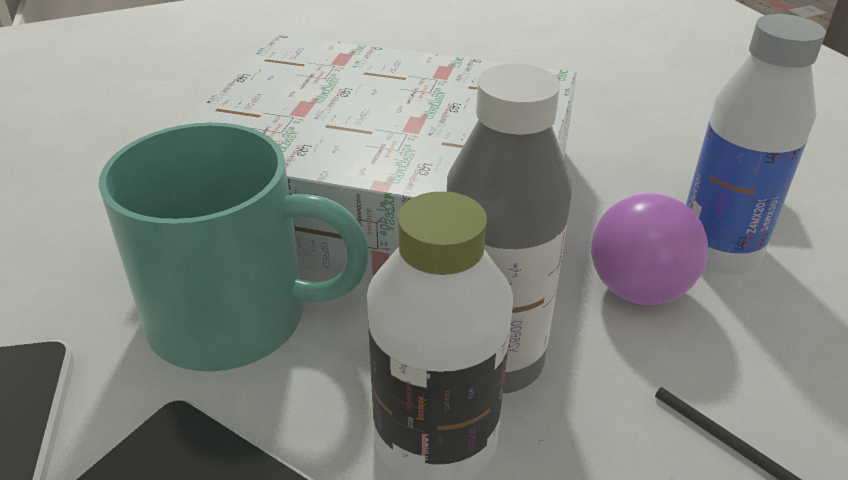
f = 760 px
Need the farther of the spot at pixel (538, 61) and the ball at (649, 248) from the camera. The spot at pixel (538, 61)
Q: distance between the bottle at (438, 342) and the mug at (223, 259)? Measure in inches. 4.4 in
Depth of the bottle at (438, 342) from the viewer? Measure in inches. 10.2 in
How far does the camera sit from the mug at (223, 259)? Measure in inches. 12.6 in
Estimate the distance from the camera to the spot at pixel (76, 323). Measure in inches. 15.0 in
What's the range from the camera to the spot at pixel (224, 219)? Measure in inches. 12.2 in
